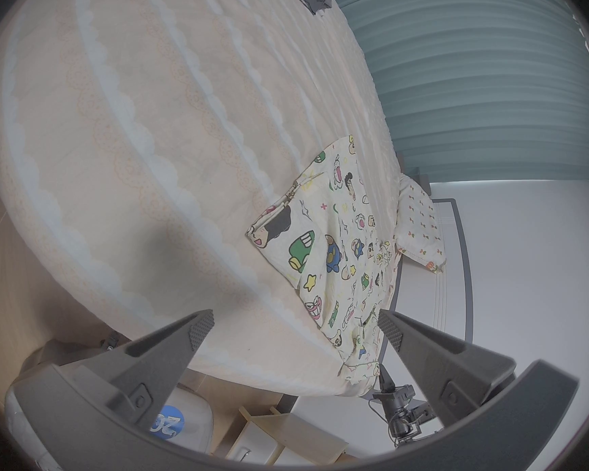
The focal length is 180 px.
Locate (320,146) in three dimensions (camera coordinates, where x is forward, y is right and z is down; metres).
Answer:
(0.266, 0.043, -0.146)

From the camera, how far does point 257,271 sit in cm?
17.3

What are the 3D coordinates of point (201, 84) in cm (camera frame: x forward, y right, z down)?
(11.3, -8.4, -13.3)

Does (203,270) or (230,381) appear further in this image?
(230,381)

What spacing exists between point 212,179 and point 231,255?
0.067m

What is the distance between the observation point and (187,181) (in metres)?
0.117

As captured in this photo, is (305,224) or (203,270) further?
(305,224)

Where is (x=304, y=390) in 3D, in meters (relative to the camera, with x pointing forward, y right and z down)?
(0.262, 0.018, 0.284)

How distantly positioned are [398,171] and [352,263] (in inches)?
44.50

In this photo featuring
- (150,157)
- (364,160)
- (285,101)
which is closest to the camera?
(150,157)

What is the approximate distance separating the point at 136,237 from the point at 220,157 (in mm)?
92

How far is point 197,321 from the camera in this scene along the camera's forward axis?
78 mm

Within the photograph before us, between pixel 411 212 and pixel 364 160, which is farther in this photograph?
pixel 411 212

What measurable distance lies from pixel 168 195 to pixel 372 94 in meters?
1.025

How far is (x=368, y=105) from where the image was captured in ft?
1.882

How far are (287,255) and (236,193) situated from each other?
0.078m

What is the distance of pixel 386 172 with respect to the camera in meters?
0.719

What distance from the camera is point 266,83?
172 millimetres

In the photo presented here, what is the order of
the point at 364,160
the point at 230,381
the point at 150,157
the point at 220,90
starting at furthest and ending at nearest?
the point at 364,160 → the point at 230,381 → the point at 220,90 → the point at 150,157

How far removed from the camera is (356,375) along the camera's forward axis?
0.345m

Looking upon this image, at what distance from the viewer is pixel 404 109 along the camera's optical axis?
105.4 centimetres

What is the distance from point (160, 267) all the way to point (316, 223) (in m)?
0.168

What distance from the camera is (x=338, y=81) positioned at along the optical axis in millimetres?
343
